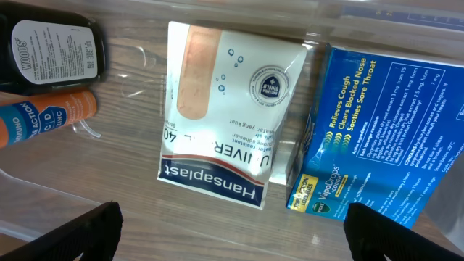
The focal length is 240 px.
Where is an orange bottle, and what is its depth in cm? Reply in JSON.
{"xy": [43, 119], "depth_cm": 16.0}
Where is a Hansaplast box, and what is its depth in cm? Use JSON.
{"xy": [225, 109], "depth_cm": 13.8}
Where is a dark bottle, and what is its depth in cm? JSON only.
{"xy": [50, 47], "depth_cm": 14.9}
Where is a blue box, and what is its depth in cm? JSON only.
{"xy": [383, 130], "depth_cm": 12.6}
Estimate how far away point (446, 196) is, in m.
0.173
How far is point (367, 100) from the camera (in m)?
0.121
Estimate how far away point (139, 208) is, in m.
0.236
